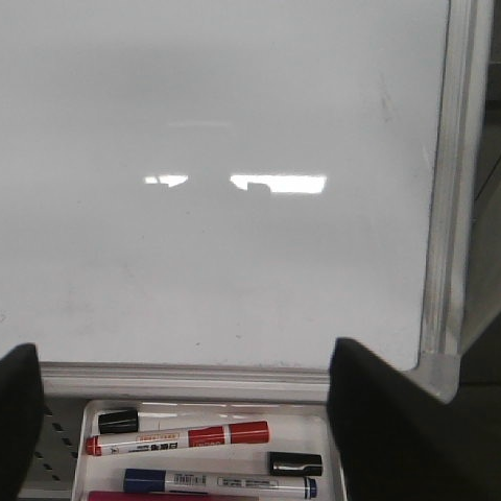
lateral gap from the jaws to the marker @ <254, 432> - Right 3.6 centimetres
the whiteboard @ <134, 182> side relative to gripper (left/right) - Left
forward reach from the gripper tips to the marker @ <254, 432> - 12.4 centimetres
